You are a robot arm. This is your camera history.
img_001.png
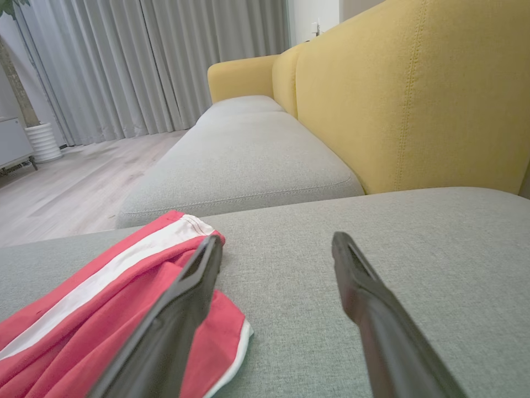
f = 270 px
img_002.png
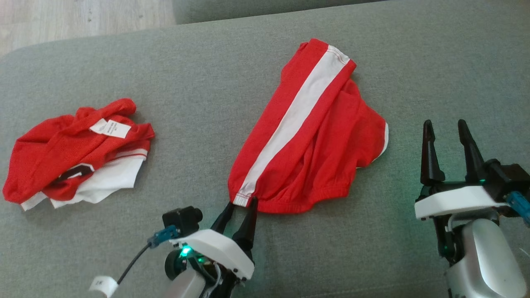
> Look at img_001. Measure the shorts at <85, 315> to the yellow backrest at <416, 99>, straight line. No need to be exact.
Roughly 55 cm
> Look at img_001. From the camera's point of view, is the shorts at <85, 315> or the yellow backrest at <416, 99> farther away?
The yellow backrest
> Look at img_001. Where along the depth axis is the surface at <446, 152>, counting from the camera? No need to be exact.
Roughly 50 cm
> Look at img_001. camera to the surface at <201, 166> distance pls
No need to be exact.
Roughly 69 cm
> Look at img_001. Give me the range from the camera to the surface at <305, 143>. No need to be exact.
Roughly 81 cm
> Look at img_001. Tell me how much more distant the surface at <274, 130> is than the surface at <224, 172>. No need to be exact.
Roughly 35 cm
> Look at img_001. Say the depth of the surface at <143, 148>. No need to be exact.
Roughly 285 cm
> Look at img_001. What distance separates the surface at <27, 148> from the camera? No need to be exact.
Roughly 253 cm
